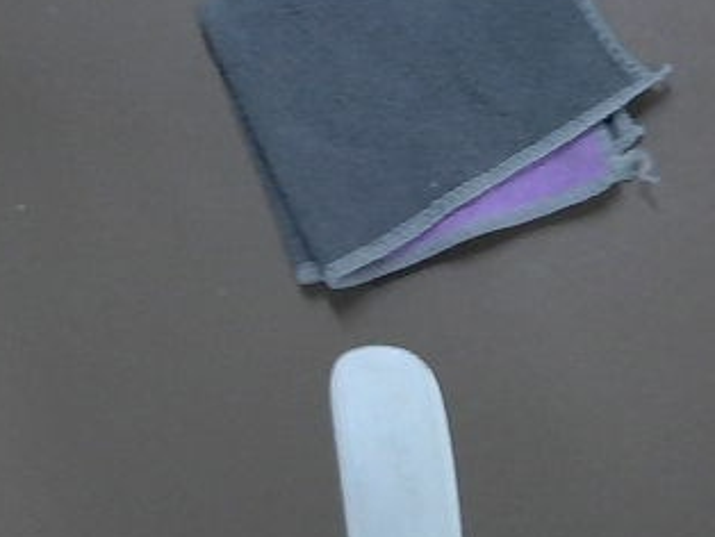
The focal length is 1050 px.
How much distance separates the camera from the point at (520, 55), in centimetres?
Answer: 35.6 centimetres
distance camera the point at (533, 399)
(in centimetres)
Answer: 33.7 centimetres
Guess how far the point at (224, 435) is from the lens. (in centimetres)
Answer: 35.0 centimetres
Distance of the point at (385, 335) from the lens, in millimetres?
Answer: 350 millimetres
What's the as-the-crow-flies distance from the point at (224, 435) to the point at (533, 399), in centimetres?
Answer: 10.2 centimetres
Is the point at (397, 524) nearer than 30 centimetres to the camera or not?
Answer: yes
